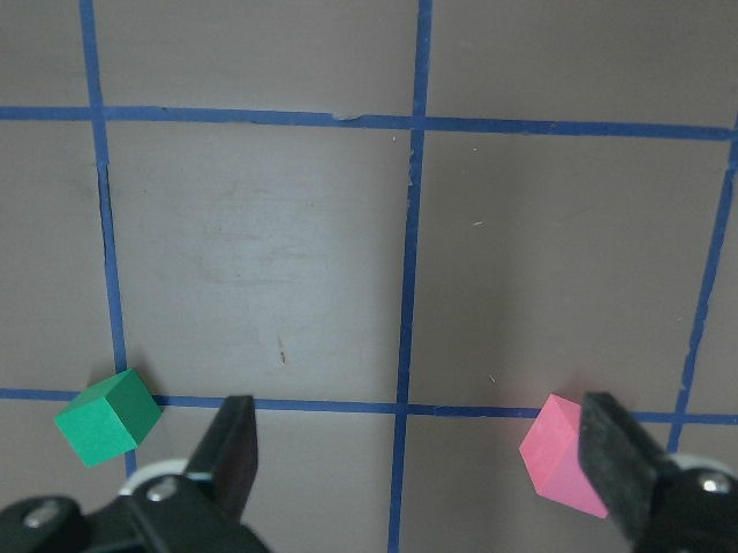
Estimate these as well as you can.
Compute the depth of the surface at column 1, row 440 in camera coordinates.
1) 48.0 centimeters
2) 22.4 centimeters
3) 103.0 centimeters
1) 48.0 centimeters

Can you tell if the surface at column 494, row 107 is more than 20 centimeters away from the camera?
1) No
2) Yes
2) Yes

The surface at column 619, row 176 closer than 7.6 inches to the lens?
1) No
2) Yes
1) No

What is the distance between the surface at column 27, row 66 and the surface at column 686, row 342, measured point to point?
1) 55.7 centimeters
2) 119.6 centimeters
1) 55.7 centimeters

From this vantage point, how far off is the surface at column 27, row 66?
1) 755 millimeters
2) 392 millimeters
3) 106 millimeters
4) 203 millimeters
2) 392 millimeters

